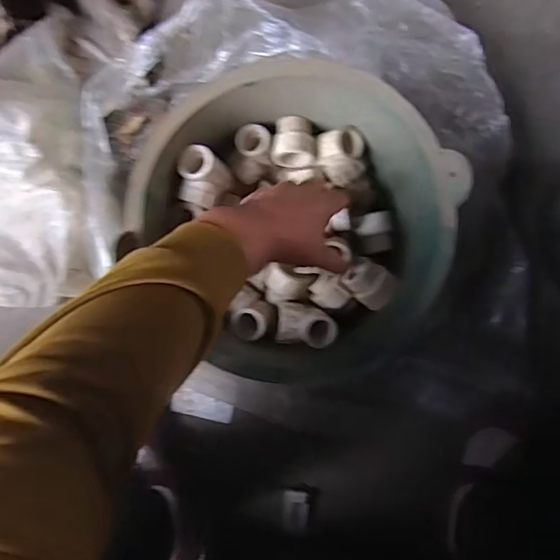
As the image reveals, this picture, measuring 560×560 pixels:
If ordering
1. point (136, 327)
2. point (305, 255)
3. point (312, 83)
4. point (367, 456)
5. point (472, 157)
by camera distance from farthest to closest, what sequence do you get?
1. point (367, 456)
2. point (472, 157)
3. point (312, 83)
4. point (305, 255)
5. point (136, 327)

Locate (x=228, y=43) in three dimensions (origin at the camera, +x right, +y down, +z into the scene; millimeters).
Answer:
(-56, -261, 556)

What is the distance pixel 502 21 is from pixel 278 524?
647 mm

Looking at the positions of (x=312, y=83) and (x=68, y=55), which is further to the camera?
(x=68, y=55)

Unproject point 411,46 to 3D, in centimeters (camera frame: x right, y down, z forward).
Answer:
(14.5, -25.7, 55.1)

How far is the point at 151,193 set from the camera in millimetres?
458

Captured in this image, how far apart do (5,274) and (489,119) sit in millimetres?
581

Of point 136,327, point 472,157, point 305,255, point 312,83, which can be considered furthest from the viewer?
point 472,157

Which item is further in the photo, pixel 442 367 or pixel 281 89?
pixel 442 367

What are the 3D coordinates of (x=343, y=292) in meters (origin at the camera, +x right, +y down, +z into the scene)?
(0.063, 0.012, 0.498)

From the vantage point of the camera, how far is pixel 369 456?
0.600 metres

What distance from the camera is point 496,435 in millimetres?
518

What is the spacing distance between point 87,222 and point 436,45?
0.427m

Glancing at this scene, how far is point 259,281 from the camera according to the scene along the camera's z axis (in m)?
0.516

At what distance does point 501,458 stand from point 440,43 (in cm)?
43.9

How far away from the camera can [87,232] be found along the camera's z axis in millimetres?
551

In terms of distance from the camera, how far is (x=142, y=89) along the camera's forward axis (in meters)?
0.598

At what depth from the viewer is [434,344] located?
576 millimetres

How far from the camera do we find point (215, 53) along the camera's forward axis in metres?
0.566

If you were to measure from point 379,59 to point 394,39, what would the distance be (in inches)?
0.97

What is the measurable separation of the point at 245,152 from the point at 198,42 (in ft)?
0.490

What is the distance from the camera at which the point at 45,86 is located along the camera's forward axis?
562 mm
